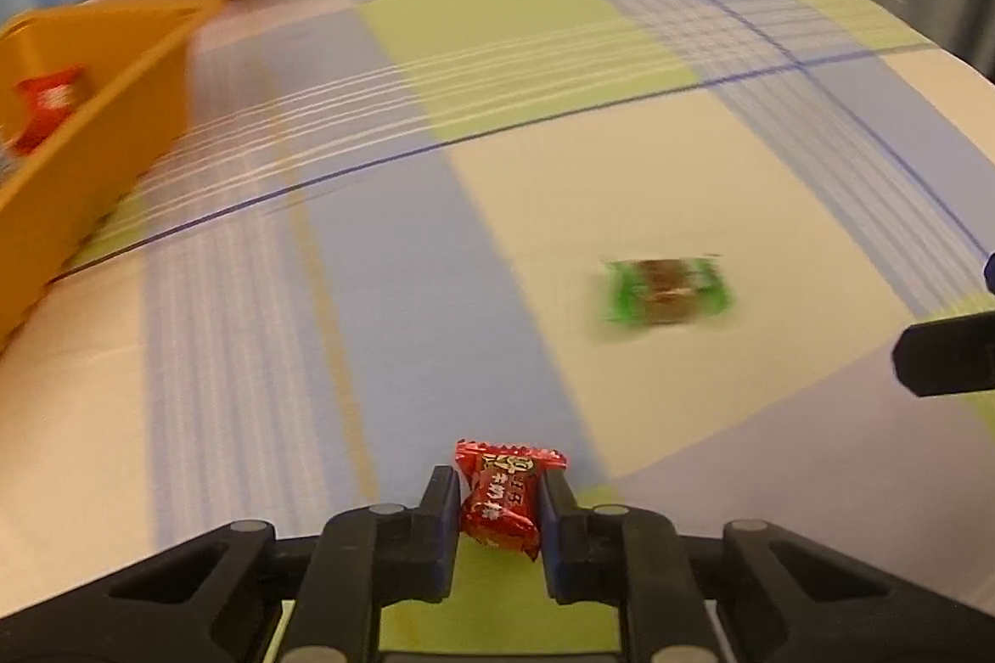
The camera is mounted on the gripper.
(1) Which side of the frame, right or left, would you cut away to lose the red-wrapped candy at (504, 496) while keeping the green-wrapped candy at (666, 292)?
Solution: Left
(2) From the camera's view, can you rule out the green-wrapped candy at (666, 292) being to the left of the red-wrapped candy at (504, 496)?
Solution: Yes
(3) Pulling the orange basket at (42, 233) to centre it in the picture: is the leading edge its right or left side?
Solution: Right
